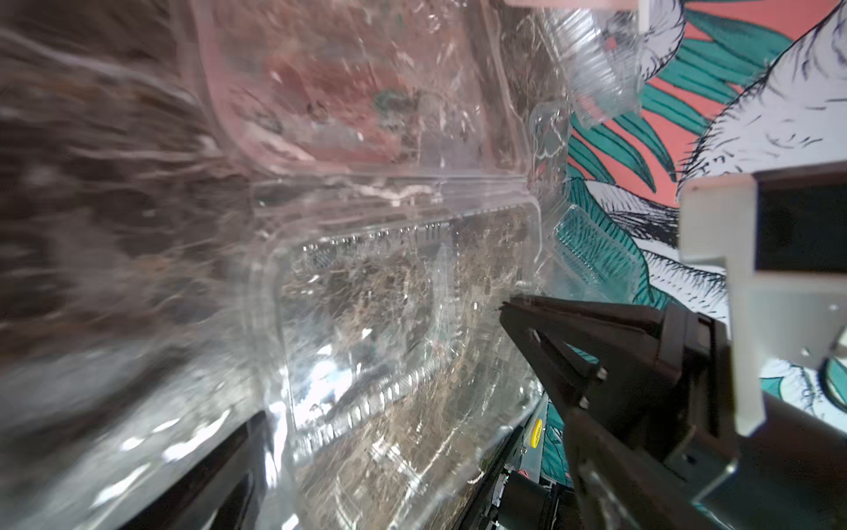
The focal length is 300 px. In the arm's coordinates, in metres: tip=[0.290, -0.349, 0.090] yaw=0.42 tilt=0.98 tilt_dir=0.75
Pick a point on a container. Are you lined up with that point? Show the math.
Container: at (333, 87)
Where the gripper would land if lowered vertically: (288, 356)
Offset right in the image ≈ 0.032 m
Offset up in the image ≈ 0.114 m
Image right, in the arm's axes = (cos(yaw), sin(yaw)) = (cos(0.42), sin(0.42)) = (0.913, 0.408)
Image up, in the arm's axes = (-sin(yaw), cos(yaw)) = (-0.408, 0.913)
Move = offset right × image right + offset up × image up = 0.032 × (0.913, 0.408) + 0.114 × (-0.408, 0.913) = (-0.017, 0.117) m
Target = tip + move = (0.290, -0.349) + (-0.017, 0.117) = (0.273, -0.232) m
Length of the move = √((-0.017)² + 0.117²) = 0.118 m
Lined up (within 0.02 m)? 0.118 ≥ 0.02, so no
